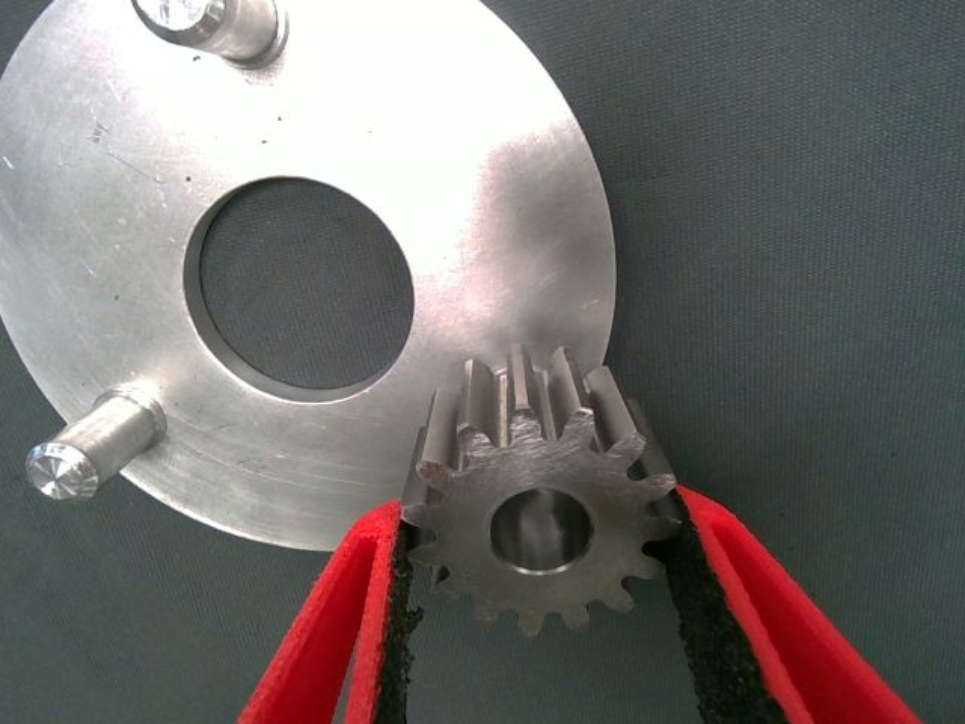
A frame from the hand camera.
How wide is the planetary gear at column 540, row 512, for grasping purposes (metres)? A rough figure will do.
0.04 meters
